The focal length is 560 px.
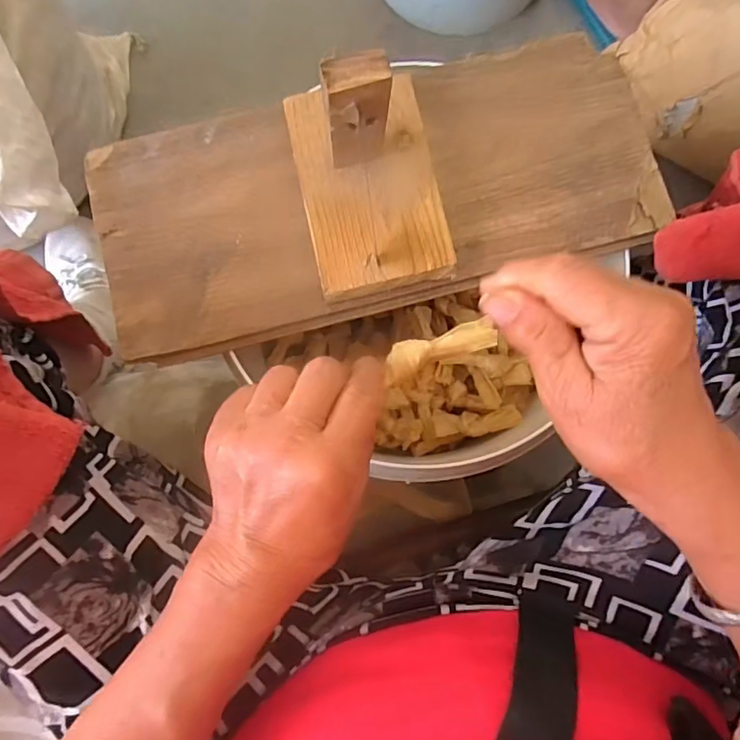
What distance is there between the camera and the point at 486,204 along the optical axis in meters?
0.39

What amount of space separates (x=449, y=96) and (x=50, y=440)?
34.0 cm

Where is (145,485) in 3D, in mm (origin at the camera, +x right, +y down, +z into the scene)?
(-145, 74, 359)

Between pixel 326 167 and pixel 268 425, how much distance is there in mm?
198

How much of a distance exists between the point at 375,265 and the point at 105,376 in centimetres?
34.5

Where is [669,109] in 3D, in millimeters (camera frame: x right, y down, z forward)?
(353, -307, 656)

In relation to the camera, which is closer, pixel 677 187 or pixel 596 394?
pixel 596 394

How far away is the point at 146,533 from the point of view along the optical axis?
342 millimetres

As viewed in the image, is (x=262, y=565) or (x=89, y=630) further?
(x=89, y=630)

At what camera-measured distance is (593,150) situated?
1.294 ft

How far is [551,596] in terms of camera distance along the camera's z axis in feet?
1.15

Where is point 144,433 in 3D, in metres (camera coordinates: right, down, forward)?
(-0.200, 0.056, 0.492)

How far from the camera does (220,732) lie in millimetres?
326

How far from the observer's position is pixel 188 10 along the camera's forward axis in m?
0.77

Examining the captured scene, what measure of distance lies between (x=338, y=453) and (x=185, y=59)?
2.379 feet

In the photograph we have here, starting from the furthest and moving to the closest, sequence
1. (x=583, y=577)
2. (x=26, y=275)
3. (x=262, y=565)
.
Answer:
(x=26, y=275) > (x=583, y=577) > (x=262, y=565)

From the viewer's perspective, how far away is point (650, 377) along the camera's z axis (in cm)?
21.5

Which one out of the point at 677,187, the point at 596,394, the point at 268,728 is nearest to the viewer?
the point at 596,394

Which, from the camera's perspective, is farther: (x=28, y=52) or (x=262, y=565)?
(x=28, y=52)

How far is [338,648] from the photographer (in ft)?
1.09

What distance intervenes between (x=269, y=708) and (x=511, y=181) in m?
0.36

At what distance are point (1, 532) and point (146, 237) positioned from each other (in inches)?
8.26

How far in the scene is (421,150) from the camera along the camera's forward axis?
37.3cm
